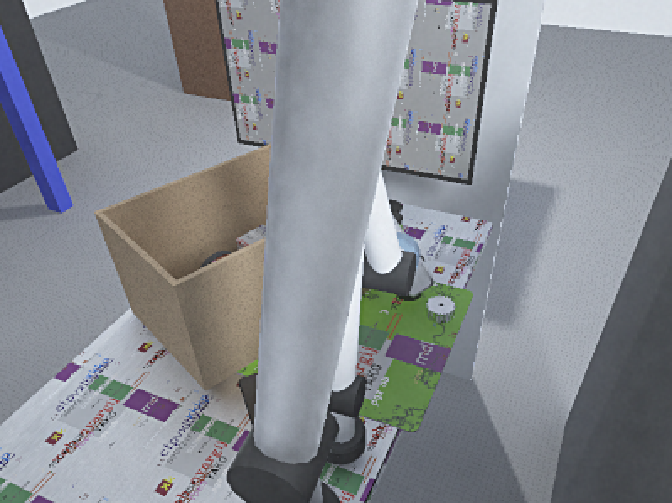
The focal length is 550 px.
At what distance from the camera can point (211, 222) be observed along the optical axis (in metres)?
1.06

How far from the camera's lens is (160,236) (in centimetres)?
99.9

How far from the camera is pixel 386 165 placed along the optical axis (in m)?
1.17

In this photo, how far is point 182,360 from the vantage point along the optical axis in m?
0.90

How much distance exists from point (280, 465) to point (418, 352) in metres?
0.45

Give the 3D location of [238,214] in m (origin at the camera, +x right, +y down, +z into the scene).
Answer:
(-0.192, -0.070, 1.096)

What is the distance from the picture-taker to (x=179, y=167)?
2841 millimetres

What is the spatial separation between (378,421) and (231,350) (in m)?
0.26

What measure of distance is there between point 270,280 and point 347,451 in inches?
17.19

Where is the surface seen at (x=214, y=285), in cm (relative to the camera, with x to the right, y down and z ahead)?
(-17.5, 5.0, 79.3)

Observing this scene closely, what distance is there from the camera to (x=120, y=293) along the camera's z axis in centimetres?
204.8

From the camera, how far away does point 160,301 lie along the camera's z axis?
837 millimetres

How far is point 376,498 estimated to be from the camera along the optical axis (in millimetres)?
1343

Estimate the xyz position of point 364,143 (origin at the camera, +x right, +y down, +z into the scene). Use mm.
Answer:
(16, -59, 312)

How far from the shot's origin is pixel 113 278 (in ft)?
6.96
